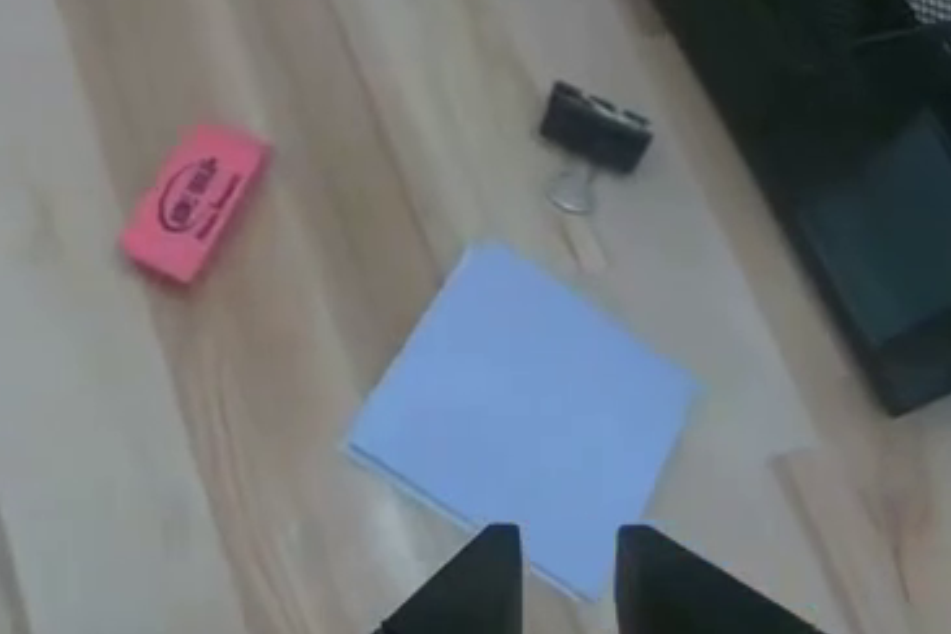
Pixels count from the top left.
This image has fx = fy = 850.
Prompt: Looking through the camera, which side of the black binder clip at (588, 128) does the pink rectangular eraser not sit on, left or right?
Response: right

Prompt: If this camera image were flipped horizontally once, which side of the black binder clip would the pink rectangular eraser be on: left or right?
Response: right

